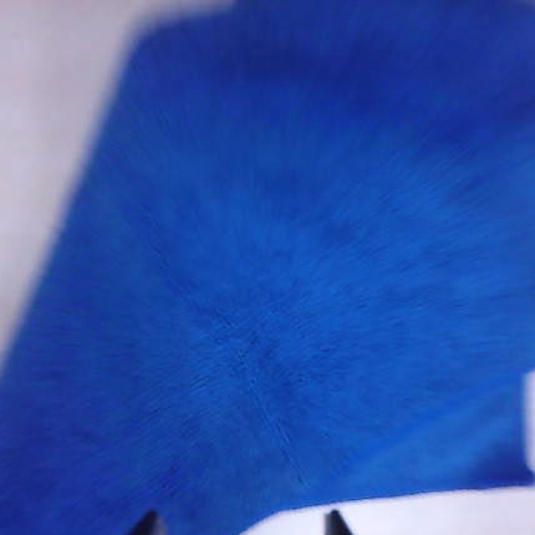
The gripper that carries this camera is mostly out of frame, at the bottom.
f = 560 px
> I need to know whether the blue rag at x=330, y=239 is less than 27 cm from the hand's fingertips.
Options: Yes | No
Yes
